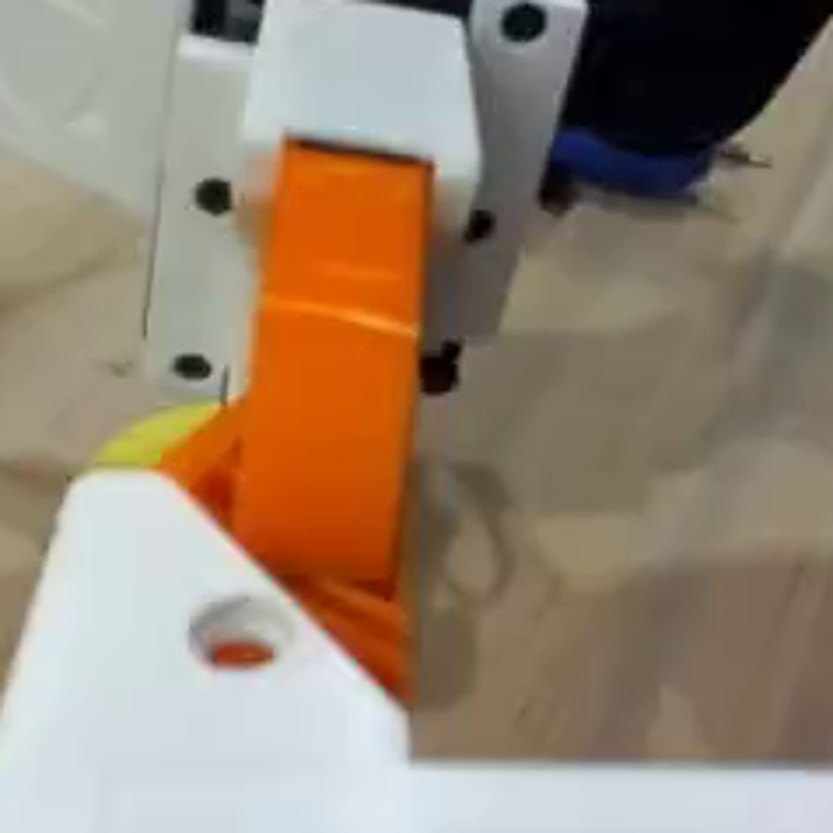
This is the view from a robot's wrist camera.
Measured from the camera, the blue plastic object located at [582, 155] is 55.4 cm away.
